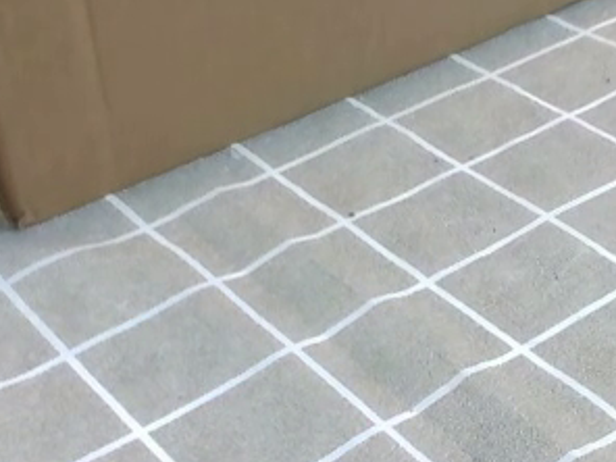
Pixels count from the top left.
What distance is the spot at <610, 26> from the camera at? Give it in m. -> 0.480
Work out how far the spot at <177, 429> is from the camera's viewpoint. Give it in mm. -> 316
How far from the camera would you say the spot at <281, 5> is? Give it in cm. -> 41.3
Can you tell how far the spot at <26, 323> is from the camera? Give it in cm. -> 35.4
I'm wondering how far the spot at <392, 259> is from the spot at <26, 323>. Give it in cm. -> 10.6
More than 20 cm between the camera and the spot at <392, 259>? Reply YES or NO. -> YES.
